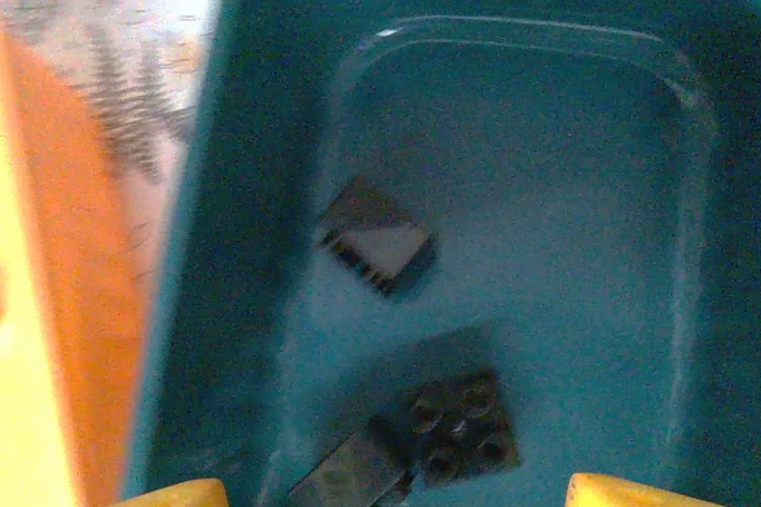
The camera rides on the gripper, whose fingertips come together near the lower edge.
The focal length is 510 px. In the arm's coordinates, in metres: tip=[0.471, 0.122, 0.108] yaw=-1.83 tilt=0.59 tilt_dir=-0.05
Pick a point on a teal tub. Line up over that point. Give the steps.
Teal tub: pixel (595, 194)
Spot straight below the gripper: (422, 453)
Error right in the picture ≈ 0.062 m
Error up in the picture ≈ 0.086 m
Picture right, in the arm's axes = (cos(yaw), sin(yaw)) = (cos(-1.83), sin(-1.83)) = (-0.256, -0.967)
Picture up, in the arm's axes = (-sin(yaw), cos(yaw)) = (0.967, -0.256)
Move = error right * picture right + error up * picture up = 0.062 * (-0.256, -0.967) + 0.086 * (0.967, -0.256) = (0.067, -0.082) m
New position = tip + move = (0.471, 0.122) + (0.067, -0.082) = (0.538, 0.040) m
Distance to move = sqrt(0.067^2 + (-0.082)^2) = 0.106 m
Lined up to begin with (within 0.02 m)? 0.106 >= 0.02, so no
